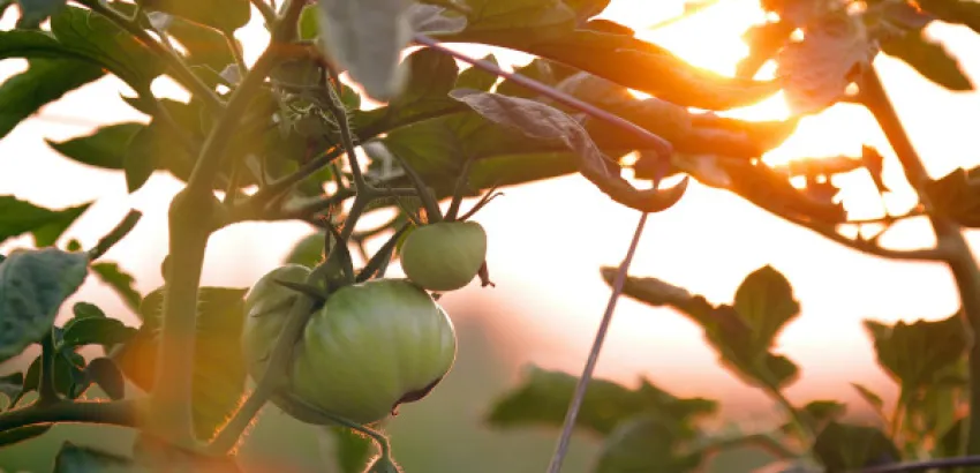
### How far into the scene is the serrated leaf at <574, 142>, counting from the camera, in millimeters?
551 millimeters

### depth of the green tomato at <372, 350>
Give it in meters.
0.605 meters

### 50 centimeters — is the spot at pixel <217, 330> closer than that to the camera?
no

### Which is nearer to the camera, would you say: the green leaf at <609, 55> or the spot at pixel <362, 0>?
the spot at pixel <362, 0>

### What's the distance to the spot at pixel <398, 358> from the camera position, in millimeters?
609 millimeters

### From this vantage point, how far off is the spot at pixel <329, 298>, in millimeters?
612 millimeters

